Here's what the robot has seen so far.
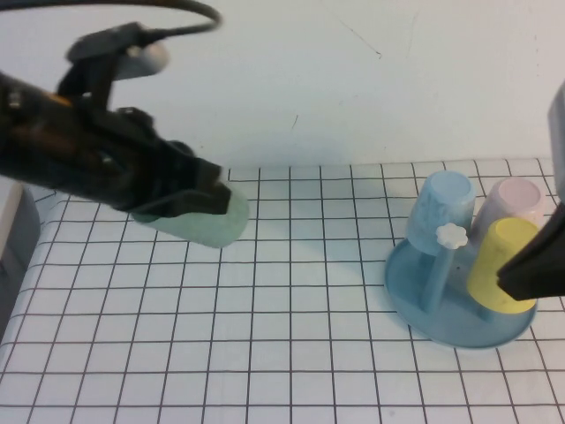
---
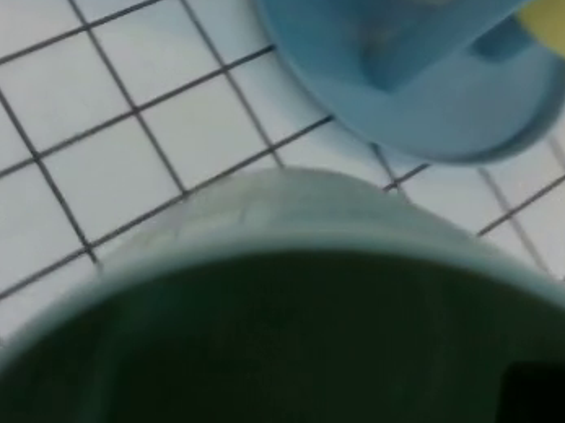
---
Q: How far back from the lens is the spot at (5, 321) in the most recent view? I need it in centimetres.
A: 36.5 centimetres
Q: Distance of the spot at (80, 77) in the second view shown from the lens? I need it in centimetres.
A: 40.9 centimetres
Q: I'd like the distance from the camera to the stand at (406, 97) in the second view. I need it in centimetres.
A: 47.6 centimetres
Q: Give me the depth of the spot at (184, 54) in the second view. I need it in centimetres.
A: 43.5 centimetres
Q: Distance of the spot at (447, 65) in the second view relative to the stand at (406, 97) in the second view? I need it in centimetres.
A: 3.3 centimetres
